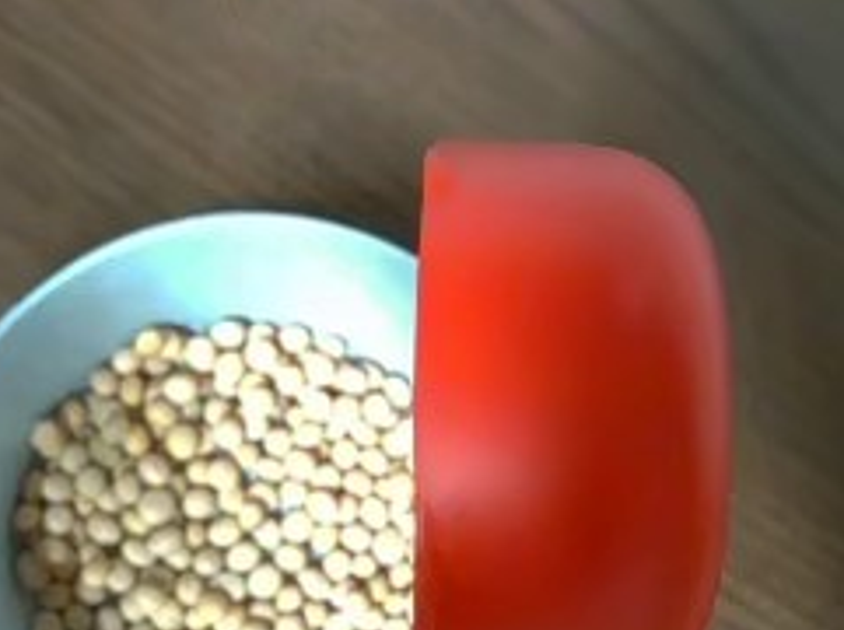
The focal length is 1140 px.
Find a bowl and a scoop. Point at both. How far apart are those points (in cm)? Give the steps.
Bowl: pixel (257, 264), depth ≈ 21.7 cm
Scoop: pixel (569, 281), depth ≈ 9.4 cm
Gap in the image plane ≈ 4.6 cm
Depth gap = 21.7 − 9.4 = 12.3 cm
Total distance = √(gap in the image plane² + depth gap²) = √(4.6² + 12.3²) = 13.1 cm
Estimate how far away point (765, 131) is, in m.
0.320
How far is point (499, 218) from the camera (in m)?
0.097
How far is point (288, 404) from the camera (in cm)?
23.8
